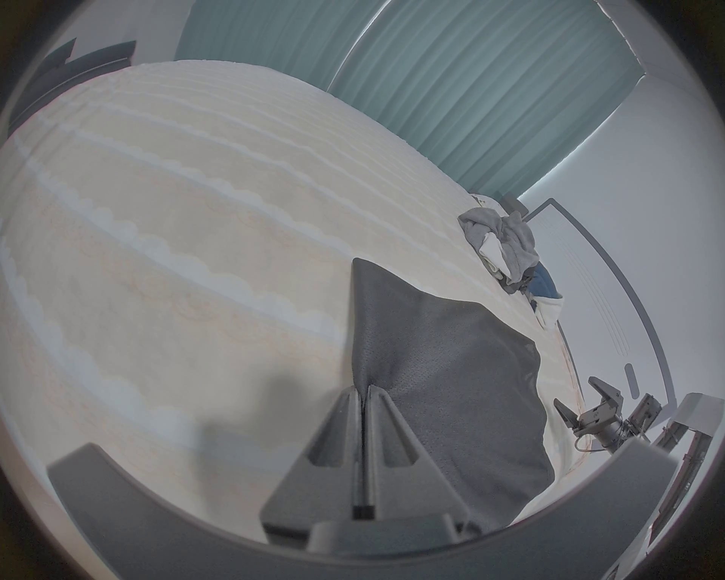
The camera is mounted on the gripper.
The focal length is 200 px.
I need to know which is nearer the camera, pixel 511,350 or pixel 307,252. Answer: Pixel 307,252
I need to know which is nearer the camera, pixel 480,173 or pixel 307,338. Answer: Pixel 307,338
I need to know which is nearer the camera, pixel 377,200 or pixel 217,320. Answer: Pixel 217,320
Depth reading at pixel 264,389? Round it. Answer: About 8 centimeters
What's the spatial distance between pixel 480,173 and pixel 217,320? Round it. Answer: About 186 centimeters
